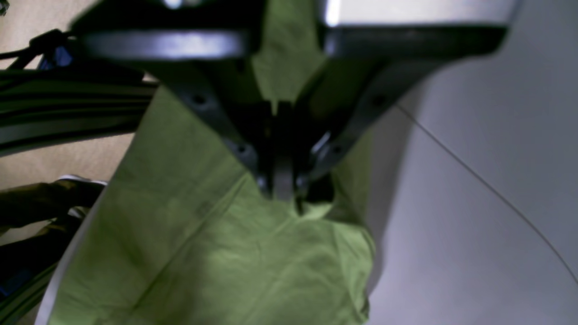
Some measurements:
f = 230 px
Is pixel 220,179 nearer than 6 in to the camera or not?
no
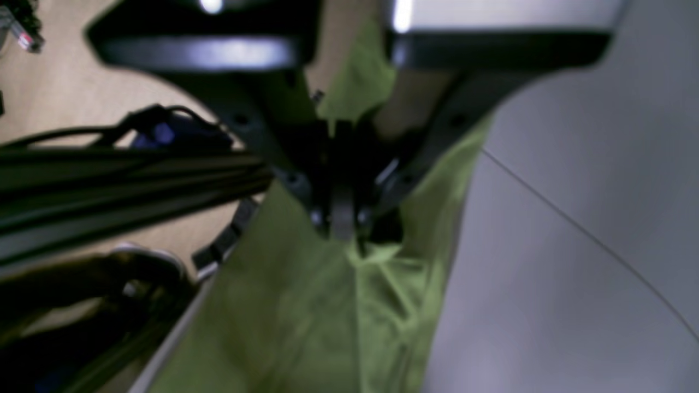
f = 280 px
Is pixel 486,200 nearer than 10 in to the camera or not?
yes
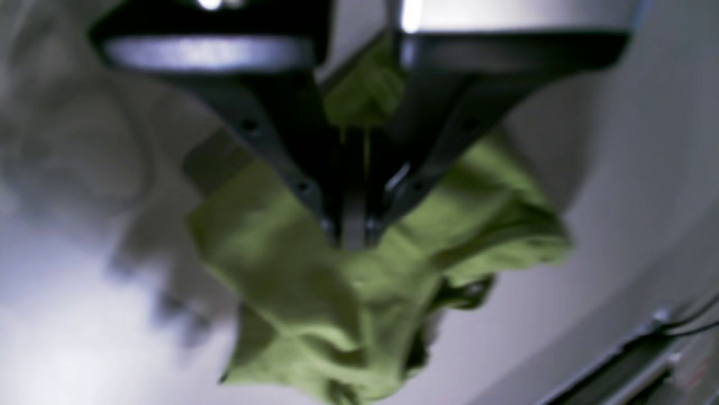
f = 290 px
Is pixel 120,299 nearer than 12 in to the camera or not?
yes
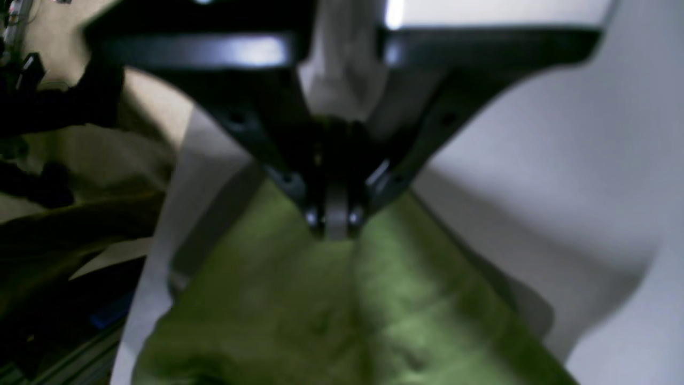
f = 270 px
Is pixel 157,290 nearer than 14 in to the camera or not?
yes
